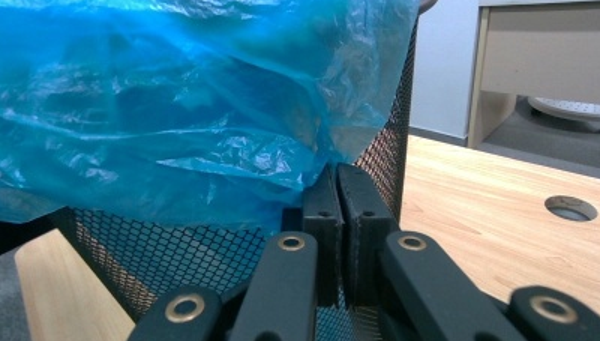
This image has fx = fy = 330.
Estimate how far the point at (491, 280) lies from the point at (203, 114) in the physical scene. (Unit: meters) A rough figure will do.
about 0.34 m
Point to the bag. (Use "NOT_FOUND" if it's out of view.)
(174, 102)
